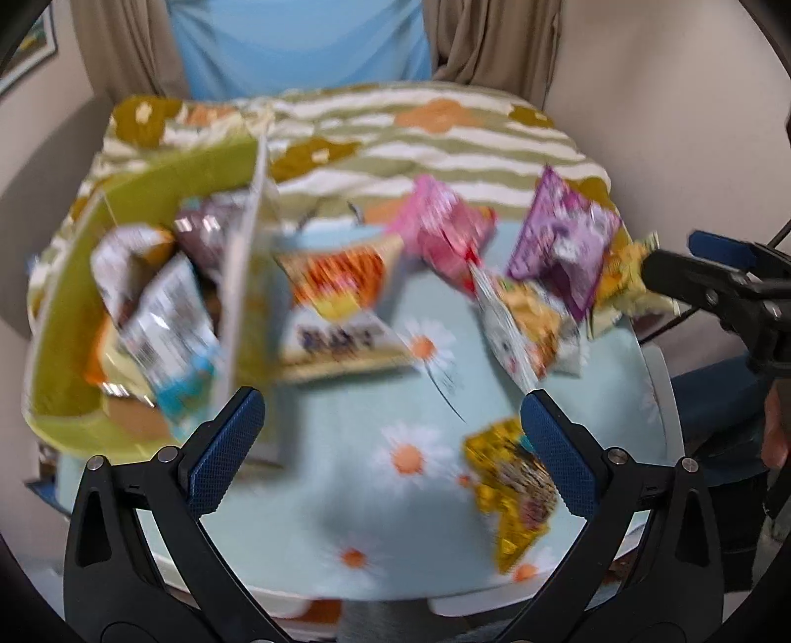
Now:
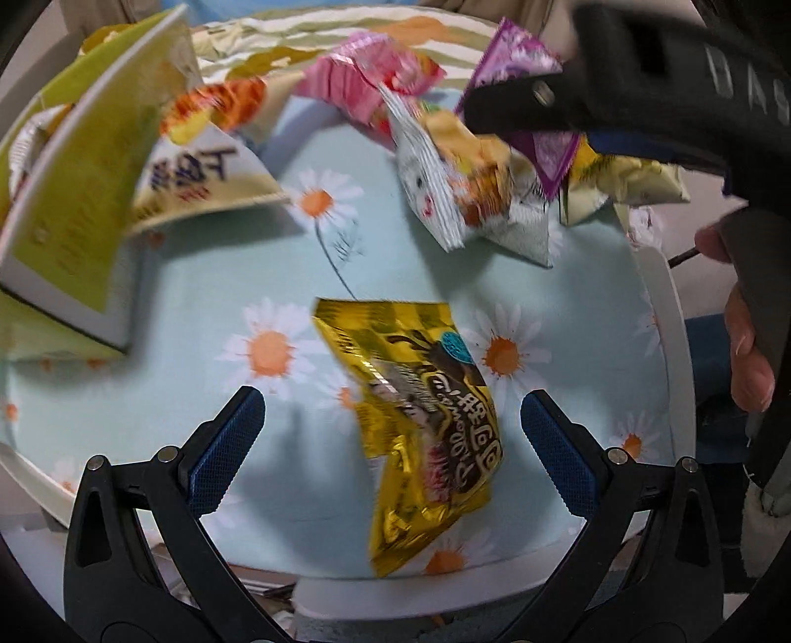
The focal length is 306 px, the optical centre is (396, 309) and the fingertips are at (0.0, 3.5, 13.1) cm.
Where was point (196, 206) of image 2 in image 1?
[344, 364]
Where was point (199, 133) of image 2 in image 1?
[350, 315]
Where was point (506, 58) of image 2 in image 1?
[550, 211]
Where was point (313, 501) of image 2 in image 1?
[445, 545]
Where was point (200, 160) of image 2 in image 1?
[354, 337]
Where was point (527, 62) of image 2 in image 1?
[567, 222]
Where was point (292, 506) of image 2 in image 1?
[433, 550]
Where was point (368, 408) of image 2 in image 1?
[483, 487]
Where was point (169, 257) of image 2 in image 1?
[307, 391]
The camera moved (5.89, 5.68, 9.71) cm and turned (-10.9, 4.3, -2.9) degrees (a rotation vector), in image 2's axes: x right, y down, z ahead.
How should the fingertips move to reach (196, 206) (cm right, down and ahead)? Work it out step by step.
Match in image 1: (344, 364)
Lens distortion: too large to triangulate
Depth ≈ 14.1 cm
Right of the camera ≈ -11.6 cm
Down from the camera ≈ -6.0 cm
From the fingertips = (right, down, depth) - fingertips = (-11.6, -6.0, 14.1) - (0.0, 3.5, 13.1) = (-11.6, -9.5, 1.0) cm
Between the fingers? no
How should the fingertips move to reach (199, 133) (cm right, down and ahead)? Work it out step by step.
Match in image 1: (350, 315)
Lens distortion: too large to triangulate
Depth ≈ 12.5 cm
Right of the camera ≈ -11.2 cm
Down from the camera ≈ -10.0 cm
From the fingertips = (right, down, depth) - fingertips = (-11.2, -10.0, 12.5) - (0.0, 3.5, 13.1) = (-11.2, -13.5, -0.6) cm
Between the fingers? no
